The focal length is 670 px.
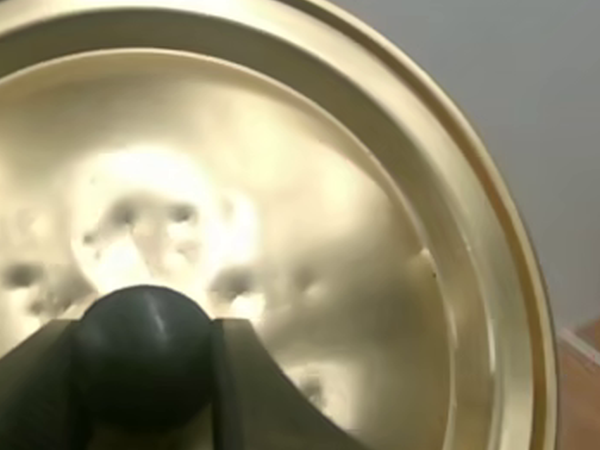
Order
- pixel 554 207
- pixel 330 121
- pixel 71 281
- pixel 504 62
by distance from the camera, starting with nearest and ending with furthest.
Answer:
pixel 71 281, pixel 330 121, pixel 504 62, pixel 554 207

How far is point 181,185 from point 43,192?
0.031 metres

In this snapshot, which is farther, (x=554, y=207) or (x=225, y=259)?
(x=554, y=207)

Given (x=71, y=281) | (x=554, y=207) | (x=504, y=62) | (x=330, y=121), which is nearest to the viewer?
(x=71, y=281)

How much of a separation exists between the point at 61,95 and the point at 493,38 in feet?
1.054

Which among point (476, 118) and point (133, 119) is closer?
point (133, 119)

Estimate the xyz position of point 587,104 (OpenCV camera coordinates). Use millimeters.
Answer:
(199, -86, 489)

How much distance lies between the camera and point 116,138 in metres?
0.149

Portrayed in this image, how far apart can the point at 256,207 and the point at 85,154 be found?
41 millimetres

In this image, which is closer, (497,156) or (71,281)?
(71,281)

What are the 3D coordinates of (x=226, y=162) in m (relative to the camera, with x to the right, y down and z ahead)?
(-0.017, -0.014, 0.154)

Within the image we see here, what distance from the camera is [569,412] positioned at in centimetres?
57.3

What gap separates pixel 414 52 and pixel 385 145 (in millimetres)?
239

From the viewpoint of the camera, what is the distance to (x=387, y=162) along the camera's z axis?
0.162 metres

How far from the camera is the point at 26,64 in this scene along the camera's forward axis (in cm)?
14.7

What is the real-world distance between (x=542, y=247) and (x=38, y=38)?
0.479 m

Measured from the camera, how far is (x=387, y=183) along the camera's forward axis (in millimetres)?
162

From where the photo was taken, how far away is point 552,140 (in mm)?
490

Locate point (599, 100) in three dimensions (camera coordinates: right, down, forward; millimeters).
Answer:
(210, -89, 495)

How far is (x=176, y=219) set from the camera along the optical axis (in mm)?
149

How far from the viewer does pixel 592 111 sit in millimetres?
497

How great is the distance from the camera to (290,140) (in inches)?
6.26

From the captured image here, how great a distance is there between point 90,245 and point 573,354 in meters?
0.568
